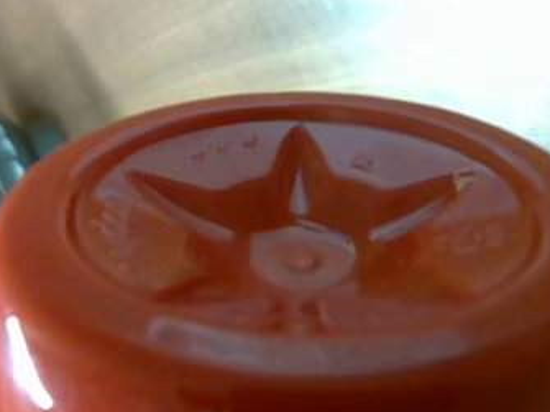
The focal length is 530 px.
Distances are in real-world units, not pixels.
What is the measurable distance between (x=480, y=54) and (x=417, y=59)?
0.021 metres

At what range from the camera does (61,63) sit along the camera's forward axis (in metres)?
0.429

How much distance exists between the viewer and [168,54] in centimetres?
27.7

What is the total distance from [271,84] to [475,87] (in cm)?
9.3

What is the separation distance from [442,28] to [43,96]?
45.3 cm

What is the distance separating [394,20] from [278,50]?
0.059 metres

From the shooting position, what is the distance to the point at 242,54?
0.224 metres

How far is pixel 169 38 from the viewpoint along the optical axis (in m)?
0.269

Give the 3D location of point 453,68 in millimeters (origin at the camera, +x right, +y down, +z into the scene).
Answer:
(49, -37, 145)

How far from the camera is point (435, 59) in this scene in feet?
0.488

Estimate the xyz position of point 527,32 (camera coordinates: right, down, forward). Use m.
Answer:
(0.060, -0.041, 0.125)

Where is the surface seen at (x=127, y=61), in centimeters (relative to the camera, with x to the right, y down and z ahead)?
(-8.7, -8.5, 32.4)

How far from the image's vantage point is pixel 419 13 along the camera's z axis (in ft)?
0.485

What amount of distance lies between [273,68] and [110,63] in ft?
0.571

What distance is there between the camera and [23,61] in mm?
520

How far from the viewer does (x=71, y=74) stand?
420 mm

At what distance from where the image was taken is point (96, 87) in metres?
0.383
